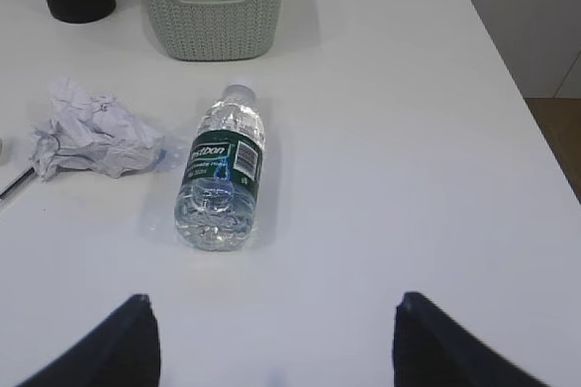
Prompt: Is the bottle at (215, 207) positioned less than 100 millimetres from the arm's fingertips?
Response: No.

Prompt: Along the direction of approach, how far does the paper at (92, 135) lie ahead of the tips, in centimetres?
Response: 29.4 centimetres.

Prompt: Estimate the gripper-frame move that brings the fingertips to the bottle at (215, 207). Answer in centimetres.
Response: 3.9 centimetres left, 7.6 centimetres down, 22.7 centimetres forward.

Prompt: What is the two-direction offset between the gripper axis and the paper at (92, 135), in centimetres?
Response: 14.4 centimetres left, 4.0 centimetres down.

